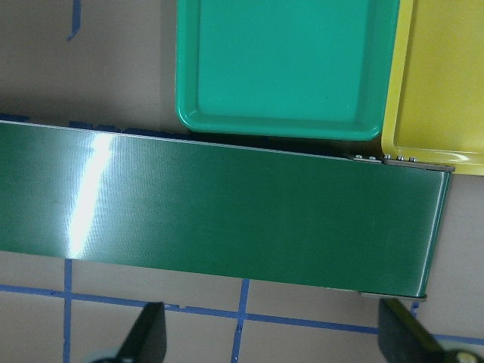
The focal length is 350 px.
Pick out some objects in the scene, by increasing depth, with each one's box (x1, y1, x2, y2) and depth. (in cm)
1. green plastic tray: [176, 0, 399, 141], 42.7 cm
2. yellow plastic tray: [382, 0, 484, 175], 43.4 cm

